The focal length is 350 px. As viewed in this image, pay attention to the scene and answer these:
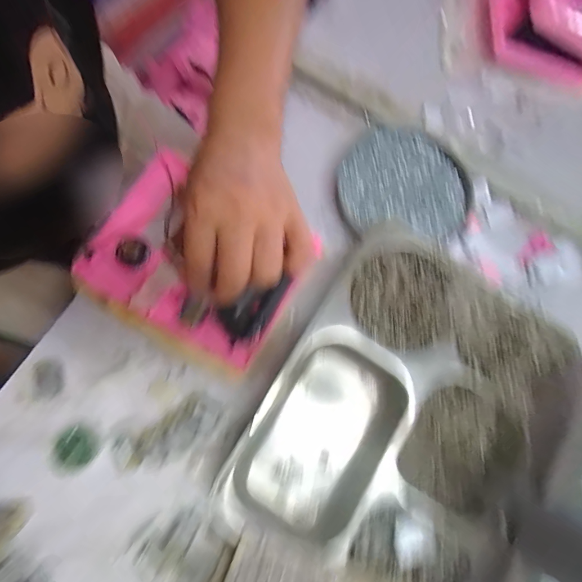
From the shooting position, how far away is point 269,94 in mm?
257

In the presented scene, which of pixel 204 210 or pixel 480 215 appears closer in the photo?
pixel 204 210

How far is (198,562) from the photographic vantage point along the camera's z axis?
27.7 centimetres

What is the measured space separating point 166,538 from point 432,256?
1.065 ft

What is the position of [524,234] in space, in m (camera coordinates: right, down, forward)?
(0.245, -0.059, 0.363)

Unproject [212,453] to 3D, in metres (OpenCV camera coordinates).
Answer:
(-0.066, 0.137, 0.292)

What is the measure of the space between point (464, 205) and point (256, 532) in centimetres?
34.4

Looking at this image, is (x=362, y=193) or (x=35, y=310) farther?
(x=35, y=310)

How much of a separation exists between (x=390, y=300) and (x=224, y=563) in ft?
0.819

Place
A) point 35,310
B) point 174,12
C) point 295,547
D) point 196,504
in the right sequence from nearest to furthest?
1. point 295,547
2. point 196,504
3. point 35,310
4. point 174,12

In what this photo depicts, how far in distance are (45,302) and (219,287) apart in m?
0.280

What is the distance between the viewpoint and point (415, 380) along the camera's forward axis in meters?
0.296

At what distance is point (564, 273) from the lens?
34.7 centimetres

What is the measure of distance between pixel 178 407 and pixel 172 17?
111.5cm

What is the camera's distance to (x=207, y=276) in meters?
0.232

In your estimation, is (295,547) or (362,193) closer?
(295,547)

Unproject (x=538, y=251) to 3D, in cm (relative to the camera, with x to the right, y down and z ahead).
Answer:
(25.7, -4.1, 35.8)

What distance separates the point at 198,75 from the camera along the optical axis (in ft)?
2.555

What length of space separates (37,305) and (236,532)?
0.323 metres

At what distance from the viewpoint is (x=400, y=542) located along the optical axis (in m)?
0.265

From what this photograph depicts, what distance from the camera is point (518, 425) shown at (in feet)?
0.959

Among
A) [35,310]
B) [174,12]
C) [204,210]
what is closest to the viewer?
[204,210]

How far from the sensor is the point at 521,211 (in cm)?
36.9
